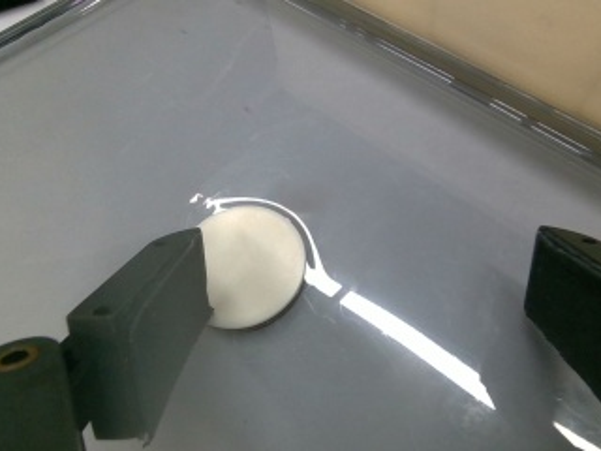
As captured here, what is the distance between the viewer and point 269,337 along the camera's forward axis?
105 mm

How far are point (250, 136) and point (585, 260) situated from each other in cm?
10.3

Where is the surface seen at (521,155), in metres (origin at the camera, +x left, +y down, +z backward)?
(-0.069, -0.022, -0.122)

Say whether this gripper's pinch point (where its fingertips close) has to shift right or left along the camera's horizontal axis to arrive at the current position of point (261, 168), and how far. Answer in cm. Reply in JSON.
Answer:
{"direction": "left", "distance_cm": 2.9}

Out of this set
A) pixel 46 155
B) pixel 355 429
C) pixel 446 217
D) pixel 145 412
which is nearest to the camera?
pixel 145 412

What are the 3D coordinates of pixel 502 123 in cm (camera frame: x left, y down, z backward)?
(-6.6, -3.4, -12.9)

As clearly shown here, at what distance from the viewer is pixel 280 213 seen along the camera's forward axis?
0.123m

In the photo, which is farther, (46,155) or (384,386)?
(46,155)

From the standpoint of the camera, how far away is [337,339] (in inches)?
4.04

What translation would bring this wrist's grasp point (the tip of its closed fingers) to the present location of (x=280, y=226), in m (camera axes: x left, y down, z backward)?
(0.022, -0.006, -0.003)

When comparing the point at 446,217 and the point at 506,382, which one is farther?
the point at 446,217

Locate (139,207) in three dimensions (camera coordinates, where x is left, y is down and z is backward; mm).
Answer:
(49, -5, -129)

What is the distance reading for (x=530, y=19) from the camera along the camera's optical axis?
113mm

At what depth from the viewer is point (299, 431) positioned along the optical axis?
0.094 m

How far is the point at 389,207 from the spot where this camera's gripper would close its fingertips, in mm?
17

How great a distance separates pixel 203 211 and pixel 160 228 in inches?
0.53

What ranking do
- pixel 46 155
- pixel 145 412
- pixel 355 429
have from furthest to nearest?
pixel 46 155 → pixel 355 429 → pixel 145 412

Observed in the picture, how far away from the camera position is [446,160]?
12.4 cm

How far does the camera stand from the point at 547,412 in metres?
0.089

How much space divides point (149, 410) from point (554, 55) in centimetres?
13.5

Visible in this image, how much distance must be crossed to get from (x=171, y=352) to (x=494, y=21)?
0.128 meters

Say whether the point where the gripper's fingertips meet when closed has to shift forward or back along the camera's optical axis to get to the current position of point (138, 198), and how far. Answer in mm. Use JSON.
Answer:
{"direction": "forward", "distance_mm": 19}

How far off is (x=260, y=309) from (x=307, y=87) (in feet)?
0.272

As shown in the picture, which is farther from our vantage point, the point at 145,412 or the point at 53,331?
the point at 53,331

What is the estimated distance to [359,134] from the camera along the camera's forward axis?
133 millimetres

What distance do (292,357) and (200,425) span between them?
0.085 ft

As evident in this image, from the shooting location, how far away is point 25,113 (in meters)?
0.155
